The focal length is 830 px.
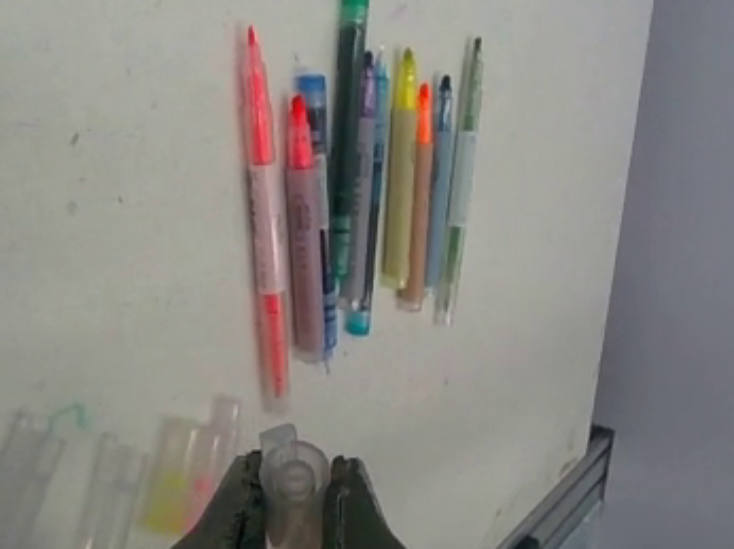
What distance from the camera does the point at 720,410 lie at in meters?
0.733

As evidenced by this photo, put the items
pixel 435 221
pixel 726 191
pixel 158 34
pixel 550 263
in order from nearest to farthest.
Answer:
1. pixel 158 34
2. pixel 435 221
3. pixel 550 263
4. pixel 726 191

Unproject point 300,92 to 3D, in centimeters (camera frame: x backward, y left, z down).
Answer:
(-30.5, 2.4, -6.6)

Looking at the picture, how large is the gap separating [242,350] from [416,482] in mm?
190

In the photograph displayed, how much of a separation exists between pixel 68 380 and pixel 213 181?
81mm

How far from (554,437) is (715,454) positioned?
0.189m

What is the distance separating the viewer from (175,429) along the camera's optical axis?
0.281 m

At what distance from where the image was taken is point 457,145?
418mm

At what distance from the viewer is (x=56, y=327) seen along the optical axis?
0.762 ft

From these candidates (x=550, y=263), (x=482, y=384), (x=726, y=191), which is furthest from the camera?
(x=726, y=191)

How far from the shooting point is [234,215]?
0.288 m

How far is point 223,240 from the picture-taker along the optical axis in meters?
0.286

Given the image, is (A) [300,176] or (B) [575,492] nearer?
(A) [300,176]

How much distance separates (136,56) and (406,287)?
187 millimetres

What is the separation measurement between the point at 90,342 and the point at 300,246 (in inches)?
3.77

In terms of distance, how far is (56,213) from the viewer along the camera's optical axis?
0.741 feet

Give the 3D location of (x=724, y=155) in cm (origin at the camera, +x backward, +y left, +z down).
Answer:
(-69.2, -29.5, -9.8)

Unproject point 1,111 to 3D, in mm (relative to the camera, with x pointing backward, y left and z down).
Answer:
(-207, 92, -41)

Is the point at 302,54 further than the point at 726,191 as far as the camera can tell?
No

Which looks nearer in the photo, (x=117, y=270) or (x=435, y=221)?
(x=117, y=270)

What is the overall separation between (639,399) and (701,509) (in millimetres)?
117

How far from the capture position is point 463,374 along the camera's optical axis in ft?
1.587

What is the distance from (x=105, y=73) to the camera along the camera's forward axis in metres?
0.232
